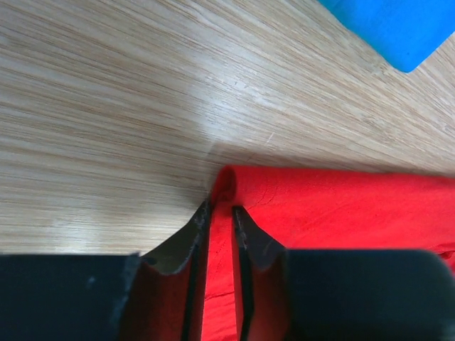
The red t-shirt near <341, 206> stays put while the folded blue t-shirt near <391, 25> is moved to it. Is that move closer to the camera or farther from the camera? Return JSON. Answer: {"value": "farther"}
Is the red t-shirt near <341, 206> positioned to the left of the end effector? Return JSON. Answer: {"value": false}
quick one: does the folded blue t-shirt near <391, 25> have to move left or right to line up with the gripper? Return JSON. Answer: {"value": "left"}
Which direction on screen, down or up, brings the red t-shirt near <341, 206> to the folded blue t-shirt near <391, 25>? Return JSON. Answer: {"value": "up"}
